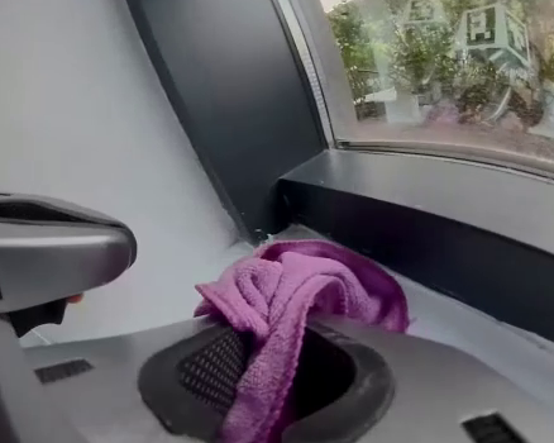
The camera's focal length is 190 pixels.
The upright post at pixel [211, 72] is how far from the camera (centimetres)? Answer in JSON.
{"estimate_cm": 10.9}

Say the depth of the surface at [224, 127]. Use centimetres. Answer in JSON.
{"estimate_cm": 12.8}

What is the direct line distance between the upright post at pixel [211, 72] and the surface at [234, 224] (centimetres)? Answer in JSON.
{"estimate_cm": 14.4}

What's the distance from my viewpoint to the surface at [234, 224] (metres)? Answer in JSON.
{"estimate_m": 0.204}

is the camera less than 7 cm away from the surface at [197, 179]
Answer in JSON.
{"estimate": false}

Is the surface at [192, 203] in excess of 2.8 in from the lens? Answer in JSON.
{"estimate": true}

